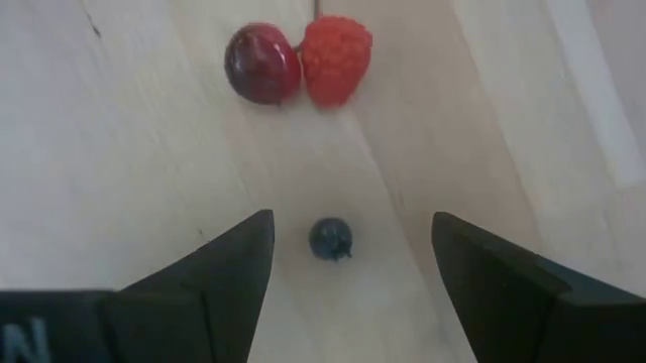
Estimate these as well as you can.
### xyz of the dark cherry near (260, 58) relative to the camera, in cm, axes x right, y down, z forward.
(-2.1, -4.0, 10.7)

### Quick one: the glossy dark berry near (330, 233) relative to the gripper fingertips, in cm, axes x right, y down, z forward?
(-0.8, 0.0, 1.2)

